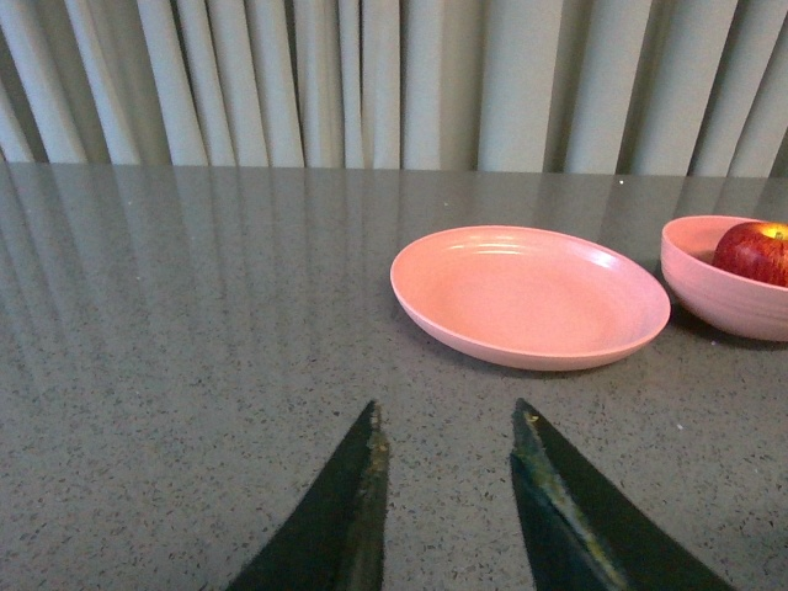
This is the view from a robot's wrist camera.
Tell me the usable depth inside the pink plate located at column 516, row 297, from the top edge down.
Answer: 24 mm
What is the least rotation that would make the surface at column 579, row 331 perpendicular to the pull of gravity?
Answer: 2°
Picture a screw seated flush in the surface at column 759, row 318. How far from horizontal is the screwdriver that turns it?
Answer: 25°
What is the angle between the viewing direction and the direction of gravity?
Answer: 61°
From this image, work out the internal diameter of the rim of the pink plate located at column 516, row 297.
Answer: 188 mm
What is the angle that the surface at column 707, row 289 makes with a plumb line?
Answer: 17°
